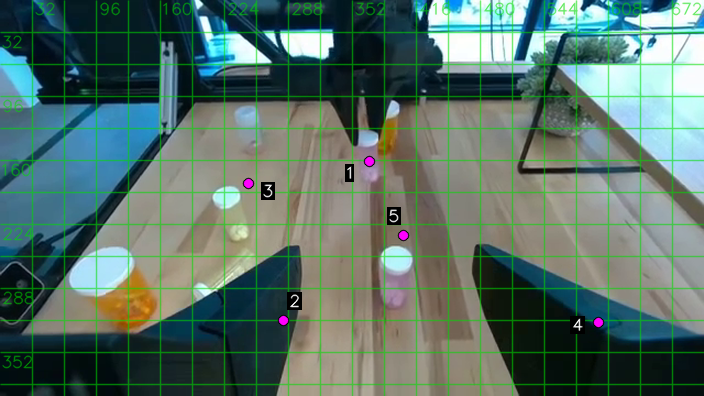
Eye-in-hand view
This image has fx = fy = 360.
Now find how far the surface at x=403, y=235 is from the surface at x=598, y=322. Looks like 13.4 inches.
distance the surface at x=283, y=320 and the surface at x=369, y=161 Around 14.2 inches.
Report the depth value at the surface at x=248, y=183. Close to 18.7 inches.
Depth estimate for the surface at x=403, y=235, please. Roughly 15.8 inches.
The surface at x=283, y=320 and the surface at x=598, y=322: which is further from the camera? The surface at x=283, y=320, by depth.
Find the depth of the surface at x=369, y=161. It's about 17.3 inches away.
